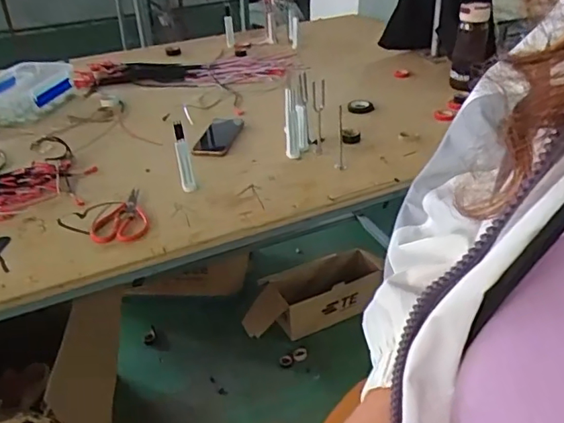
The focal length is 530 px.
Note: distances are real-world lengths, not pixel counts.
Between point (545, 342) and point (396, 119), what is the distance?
3.475 feet

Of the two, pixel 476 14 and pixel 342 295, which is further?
pixel 342 295

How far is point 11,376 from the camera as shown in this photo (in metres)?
1.29

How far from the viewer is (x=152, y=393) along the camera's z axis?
1.47m

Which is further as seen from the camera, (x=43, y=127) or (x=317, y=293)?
(x=317, y=293)

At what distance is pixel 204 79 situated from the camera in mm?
1465

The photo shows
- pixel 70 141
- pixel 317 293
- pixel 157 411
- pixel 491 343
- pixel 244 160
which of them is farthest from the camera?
pixel 317 293

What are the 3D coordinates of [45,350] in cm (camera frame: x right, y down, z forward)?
(-60.2, 35.4, 134.9)

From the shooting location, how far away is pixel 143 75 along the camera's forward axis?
58.56 inches

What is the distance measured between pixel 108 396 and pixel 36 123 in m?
0.78

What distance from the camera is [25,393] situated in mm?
1286

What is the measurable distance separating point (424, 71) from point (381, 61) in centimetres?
13.3

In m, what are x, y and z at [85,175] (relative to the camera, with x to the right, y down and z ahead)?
(-0.382, -0.070, 1.032)

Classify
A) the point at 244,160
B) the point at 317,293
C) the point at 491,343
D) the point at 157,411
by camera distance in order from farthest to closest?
the point at 317,293
the point at 157,411
the point at 244,160
the point at 491,343

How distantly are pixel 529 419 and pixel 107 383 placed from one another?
1523 mm

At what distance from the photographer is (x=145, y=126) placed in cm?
123.9

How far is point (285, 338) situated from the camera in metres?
1.61

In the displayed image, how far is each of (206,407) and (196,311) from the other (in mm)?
368

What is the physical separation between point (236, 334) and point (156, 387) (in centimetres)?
30.9

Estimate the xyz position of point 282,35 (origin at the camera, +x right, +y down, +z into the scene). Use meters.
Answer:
(0.001, -0.574, 1.736)

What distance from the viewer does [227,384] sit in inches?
58.68

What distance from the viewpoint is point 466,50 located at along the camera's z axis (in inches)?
49.02

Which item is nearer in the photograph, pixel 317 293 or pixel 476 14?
pixel 476 14
